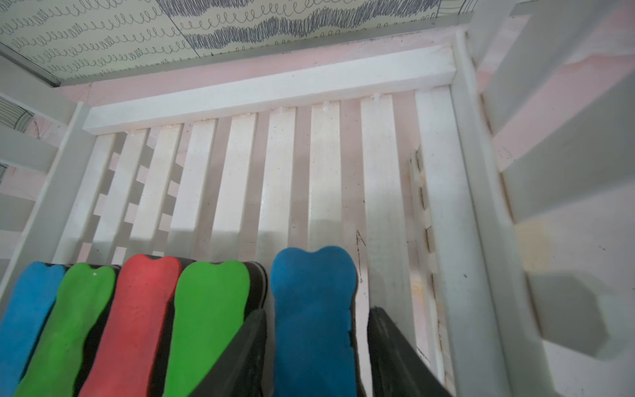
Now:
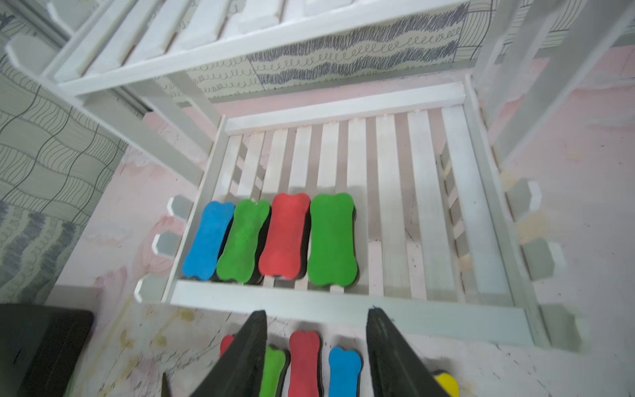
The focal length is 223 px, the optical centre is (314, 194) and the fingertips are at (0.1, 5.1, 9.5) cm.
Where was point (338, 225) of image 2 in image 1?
[218, 327]
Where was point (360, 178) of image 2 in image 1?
[280, 218]
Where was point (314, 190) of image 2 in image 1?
[206, 237]
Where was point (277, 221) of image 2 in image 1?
[121, 315]
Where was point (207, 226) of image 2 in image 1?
[18, 310]
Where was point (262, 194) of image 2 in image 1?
[129, 242]
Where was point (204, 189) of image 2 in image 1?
[32, 235]
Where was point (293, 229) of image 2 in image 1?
[144, 333]
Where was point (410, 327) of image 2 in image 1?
out of view
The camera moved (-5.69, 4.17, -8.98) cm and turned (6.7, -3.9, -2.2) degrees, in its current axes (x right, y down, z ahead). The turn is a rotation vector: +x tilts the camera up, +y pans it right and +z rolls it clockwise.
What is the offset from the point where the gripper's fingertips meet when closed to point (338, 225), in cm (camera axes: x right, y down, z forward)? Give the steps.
Match in image 1: (218, 327)
Lens distortion: small
With the camera's turn undone = (218, 327) rotated by (-6.7, 3.9, 2.2) degrees = (223, 357)
Parallax in y = 357 - 225 = 132 px
Pixels from centre = 357 - 194 = 163 px
Depth = (focal length * move down - pixels from centre * move ahead) / parallax = (223 * 4.17 - 163 * (-8.98)) / 132 = (929.91 - (-1463.74)) / 132 = 2393.65 / 132 = 18.1 cm
Right of the camera = (x - centre x) * depth / focal length = (338 - 314) * 18.1 / 223 = 1.9 cm
Down from the camera = (y - centre y) * depth / focal length = (225 - 194) * 18.1 / 223 = 2.5 cm
Offset = (right, down, depth) - fingertips = (1.9, 2.5, 18.1) - (0.1, 5.1, 9.5) = (1.8, -2.6, 8.6) cm
If I closed now, would that point be between the fingertips? no
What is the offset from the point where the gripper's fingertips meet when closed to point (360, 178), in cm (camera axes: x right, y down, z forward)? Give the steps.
Match in image 1: (280, 218)
Lens distortion: small
With the camera's turn undone = (280, 218) rotated by (-6.7, 3.9, 2.2) degrees = (293, 243)
Parallax in x = 293 - 360 = -67 px
Pixels from centre = 293 - 314 = -21 px
Depth = (focal length * move right - pixels from centre * move ahead) / parallax = (223 * (-5.69) - (-21) * (-8.98)) / (-67) = (-1268.87 - 188.58) / (-67) = -1457.45 / (-67) = 21.8 cm
Right of the camera = (x - centre x) * depth / focal length = (360 - 314) * 21.8 / 223 = 4.5 cm
Down from the camera = (y - centre y) * depth / focal length = (178 - 194) * 21.8 / 223 = -1.6 cm
Offset = (right, down, depth) - fingertips = (4.5, -1.6, 21.8) - (0.1, 5.1, 9.5) = (4.4, -6.7, 12.3) cm
If I closed now, would that point be between the fingertips? no
